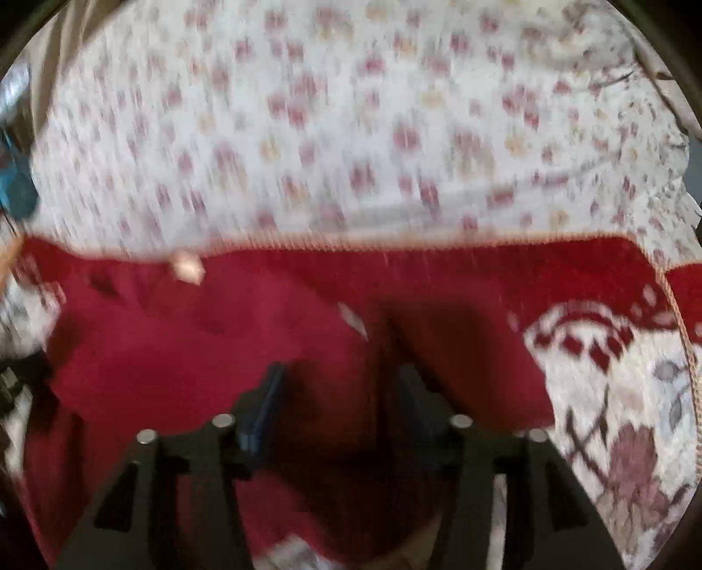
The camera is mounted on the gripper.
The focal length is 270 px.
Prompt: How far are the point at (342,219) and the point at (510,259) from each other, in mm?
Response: 178mm

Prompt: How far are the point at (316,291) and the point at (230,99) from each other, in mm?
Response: 254mm

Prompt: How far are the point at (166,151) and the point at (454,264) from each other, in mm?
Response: 374mm

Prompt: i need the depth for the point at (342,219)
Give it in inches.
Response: 10.5in

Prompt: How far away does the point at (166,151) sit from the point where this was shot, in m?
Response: 0.260m

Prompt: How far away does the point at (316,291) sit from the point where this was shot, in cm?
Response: 20.8cm

